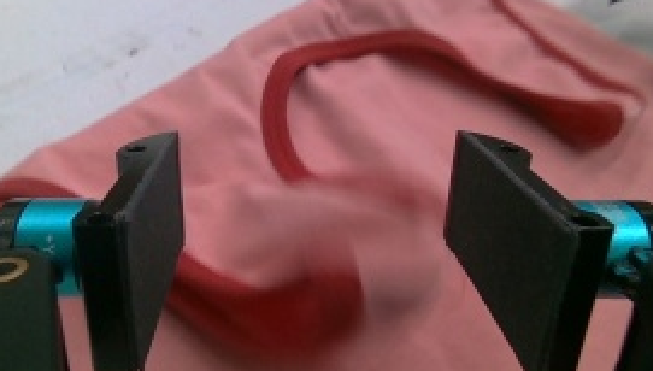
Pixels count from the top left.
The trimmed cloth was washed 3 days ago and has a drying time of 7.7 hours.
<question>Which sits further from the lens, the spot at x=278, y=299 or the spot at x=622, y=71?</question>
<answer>The spot at x=622, y=71</answer>
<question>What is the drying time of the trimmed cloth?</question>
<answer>7.7 hours</answer>
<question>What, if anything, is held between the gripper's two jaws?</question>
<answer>nothing, the jaws are open</answer>
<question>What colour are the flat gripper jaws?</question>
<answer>black</answer>
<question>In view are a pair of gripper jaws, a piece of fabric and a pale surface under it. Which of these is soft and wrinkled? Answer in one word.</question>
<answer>fabric</answer>
